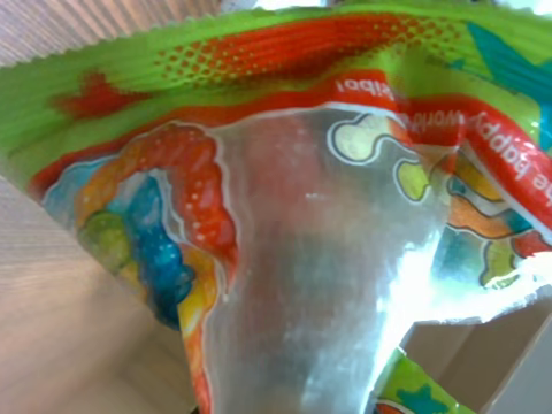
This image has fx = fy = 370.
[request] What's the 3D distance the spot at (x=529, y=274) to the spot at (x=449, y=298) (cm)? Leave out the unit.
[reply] 2.3
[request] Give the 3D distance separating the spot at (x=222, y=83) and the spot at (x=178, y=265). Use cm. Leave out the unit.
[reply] 4.1
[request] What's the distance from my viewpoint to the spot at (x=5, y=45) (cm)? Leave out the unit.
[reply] 13.1
